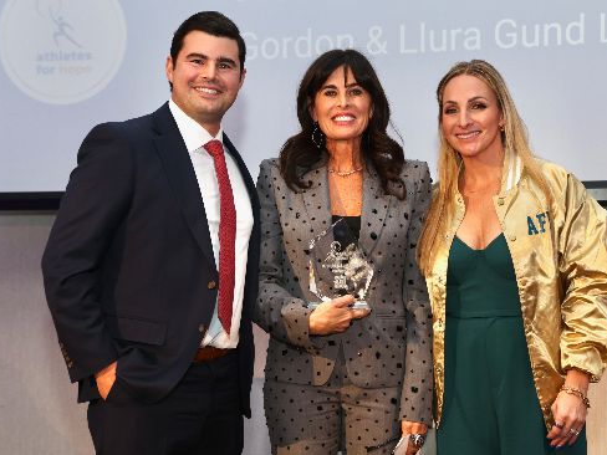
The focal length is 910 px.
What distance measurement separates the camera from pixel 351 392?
257 cm

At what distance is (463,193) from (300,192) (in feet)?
1.77

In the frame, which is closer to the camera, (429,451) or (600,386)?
(429,451)

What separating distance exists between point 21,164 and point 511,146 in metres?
2.27

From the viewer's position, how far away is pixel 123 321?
2496mm

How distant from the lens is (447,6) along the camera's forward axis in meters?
3.69

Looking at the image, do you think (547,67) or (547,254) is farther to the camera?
(547,67)

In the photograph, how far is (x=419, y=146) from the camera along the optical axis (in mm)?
3713

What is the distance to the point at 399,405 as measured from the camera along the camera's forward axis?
8.48ft

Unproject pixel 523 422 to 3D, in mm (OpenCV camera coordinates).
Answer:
(632, 560, 2613)

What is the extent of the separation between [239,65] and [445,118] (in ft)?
2.16

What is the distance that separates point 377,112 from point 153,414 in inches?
43.0

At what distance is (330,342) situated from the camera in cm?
260

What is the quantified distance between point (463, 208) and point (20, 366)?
8.46ft

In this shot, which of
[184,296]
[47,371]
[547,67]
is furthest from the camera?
[47,371]

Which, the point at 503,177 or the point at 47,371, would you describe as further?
the point at 47,371

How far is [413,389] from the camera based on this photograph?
2.55m

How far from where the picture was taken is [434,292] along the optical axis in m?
2.68

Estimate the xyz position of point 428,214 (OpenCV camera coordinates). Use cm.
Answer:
(38, -4, 280)

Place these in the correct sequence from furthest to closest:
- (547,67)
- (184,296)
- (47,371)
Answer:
(47,371)
(547,67)
(184,296)

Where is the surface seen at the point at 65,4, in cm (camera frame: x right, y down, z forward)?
(-105, -99, 408)

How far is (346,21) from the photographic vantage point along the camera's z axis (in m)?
3.78

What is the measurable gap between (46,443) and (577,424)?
2.76 metres
